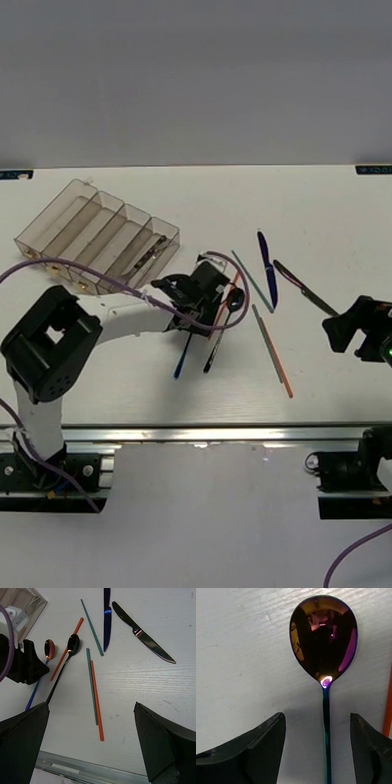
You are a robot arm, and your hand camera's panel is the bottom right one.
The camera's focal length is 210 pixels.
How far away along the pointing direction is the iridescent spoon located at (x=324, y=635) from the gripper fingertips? Something like 0.7 inches.
